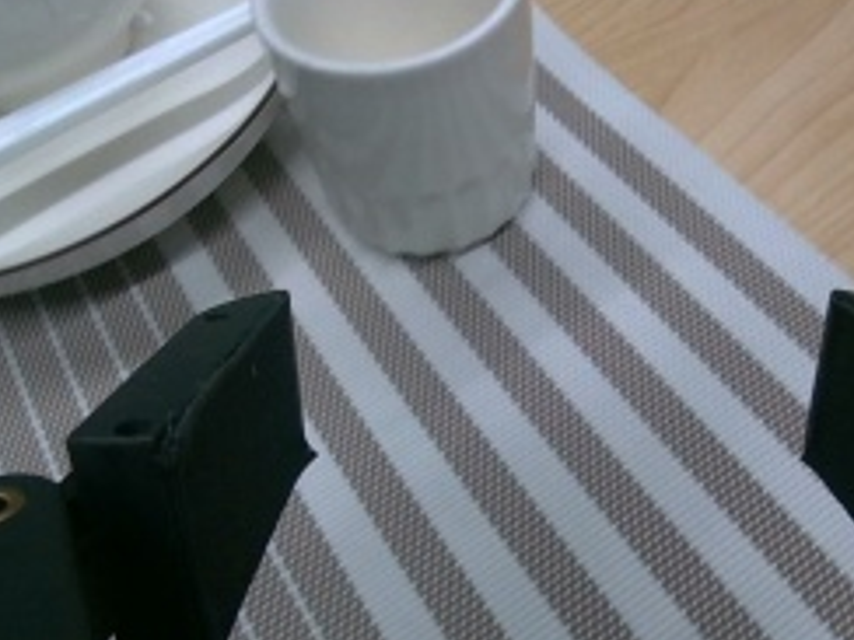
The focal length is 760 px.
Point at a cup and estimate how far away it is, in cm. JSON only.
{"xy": [404, 99], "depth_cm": 16.6}
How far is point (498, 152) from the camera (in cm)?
19.3
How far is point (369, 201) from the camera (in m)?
0.197
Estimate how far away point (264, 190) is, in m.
0.237
